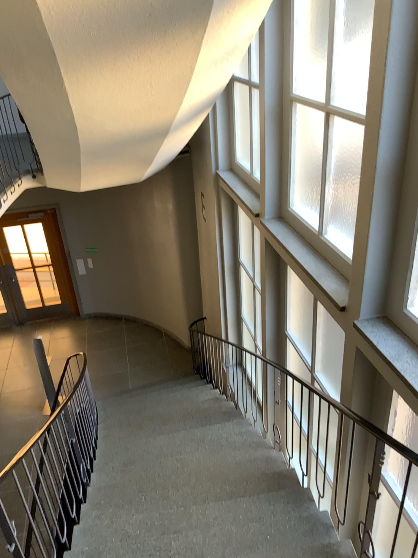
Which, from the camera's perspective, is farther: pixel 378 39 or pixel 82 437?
pixel 82 437

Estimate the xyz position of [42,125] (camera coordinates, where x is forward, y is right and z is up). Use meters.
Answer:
(3.62, -1.28, 1.17)

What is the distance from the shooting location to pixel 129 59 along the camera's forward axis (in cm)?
261

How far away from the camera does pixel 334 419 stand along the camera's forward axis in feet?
10.5

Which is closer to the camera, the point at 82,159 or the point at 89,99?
the point at 89,99

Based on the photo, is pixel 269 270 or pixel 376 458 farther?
pixel 269 270

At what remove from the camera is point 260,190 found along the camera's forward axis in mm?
4442

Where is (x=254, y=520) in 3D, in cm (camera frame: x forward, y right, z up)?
(305, 29, -154)

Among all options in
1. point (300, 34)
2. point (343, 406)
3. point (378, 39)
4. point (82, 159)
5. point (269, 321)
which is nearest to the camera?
point (378, 39)

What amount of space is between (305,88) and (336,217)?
949 millimetres

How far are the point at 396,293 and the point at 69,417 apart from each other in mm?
2746

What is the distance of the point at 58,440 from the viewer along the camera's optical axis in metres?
3.18

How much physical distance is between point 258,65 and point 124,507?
3724mm

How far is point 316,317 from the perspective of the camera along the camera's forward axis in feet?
12.2

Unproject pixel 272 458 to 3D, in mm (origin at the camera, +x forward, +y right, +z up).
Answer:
(4076, 538, -1526)

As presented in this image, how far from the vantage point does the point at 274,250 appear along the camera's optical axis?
4263mm

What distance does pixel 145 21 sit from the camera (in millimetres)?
2293

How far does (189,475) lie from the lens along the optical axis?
3786mm

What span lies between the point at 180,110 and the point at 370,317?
205 cm

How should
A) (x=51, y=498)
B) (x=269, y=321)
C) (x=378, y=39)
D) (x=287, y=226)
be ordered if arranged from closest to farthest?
(x=378, y=39), (x=51, y=498), (x=287, y=226), (x=269, y=321)

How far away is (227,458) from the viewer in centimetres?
412

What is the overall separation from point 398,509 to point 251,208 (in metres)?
3.18

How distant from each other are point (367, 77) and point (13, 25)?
1.66 m
